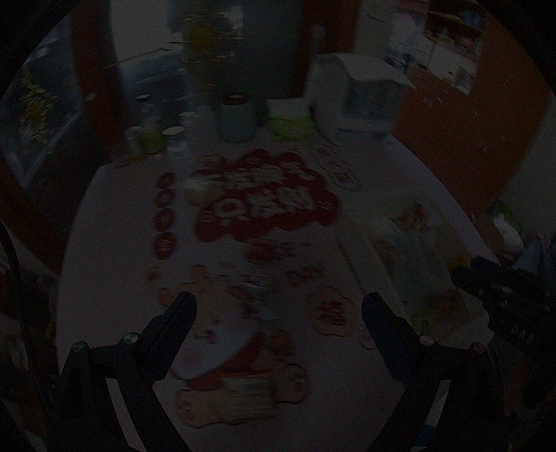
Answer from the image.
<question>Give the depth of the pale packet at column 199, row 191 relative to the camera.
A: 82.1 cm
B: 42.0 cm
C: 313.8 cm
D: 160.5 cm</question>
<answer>B</answer>
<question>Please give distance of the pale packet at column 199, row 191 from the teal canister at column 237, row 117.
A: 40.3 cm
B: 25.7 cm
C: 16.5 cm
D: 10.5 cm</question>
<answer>B</answer>
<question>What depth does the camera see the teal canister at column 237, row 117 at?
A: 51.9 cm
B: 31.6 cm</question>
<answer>A</answer>
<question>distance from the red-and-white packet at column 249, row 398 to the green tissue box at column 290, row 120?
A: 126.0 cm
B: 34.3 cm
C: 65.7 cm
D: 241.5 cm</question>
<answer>C</answer>
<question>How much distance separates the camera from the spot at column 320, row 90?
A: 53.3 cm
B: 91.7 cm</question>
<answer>A</answer>
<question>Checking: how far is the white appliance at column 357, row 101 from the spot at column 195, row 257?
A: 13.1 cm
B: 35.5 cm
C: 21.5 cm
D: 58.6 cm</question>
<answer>D</answer>
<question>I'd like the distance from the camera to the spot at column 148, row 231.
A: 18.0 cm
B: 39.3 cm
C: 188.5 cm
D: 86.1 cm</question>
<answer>B</answer>
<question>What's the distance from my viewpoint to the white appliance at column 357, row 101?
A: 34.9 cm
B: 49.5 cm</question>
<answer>B</answer>
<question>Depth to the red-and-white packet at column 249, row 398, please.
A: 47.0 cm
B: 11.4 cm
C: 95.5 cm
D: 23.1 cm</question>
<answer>D</answer>
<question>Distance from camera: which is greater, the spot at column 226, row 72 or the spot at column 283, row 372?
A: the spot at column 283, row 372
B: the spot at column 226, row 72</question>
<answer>B</answer>
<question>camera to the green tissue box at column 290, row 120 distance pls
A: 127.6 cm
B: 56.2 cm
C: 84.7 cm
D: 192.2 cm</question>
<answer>B</answer>
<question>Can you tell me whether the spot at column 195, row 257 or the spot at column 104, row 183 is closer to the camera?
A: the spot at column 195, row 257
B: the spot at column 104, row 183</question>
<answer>A</answer>
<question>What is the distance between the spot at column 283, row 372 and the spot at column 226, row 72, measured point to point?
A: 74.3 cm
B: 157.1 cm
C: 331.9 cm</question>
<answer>A</answer>
